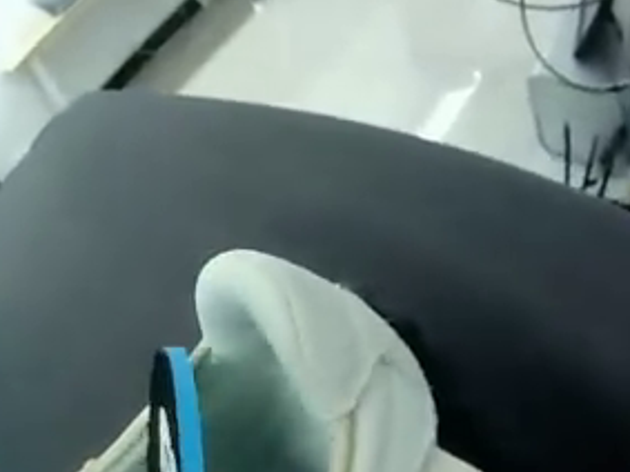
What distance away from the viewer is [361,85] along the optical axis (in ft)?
5.451

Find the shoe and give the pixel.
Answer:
(339, 395)

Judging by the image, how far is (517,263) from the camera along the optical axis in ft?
0.656

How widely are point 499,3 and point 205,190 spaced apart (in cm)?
174.5

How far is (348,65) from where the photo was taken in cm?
178.0

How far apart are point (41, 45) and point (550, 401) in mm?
2560

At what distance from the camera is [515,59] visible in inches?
54.14

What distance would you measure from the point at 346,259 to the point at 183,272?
4.58 inches

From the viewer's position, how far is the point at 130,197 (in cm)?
39.4

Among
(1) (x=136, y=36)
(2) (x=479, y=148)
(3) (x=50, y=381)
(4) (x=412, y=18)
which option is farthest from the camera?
(1) (x=136, y=36)

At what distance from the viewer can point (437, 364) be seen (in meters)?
0.190

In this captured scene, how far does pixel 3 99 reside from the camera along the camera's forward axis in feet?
7.563

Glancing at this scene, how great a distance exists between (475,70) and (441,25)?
34.8cm

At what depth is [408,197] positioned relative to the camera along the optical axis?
25.0cm

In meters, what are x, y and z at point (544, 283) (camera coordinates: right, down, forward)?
(0.102, 0.017, 0.189)

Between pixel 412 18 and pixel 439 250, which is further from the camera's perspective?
pixel 412 18

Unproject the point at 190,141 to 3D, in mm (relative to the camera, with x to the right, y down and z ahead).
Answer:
(-106, -85, 397)

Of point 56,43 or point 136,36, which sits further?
point 136,36

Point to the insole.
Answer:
(179,417)
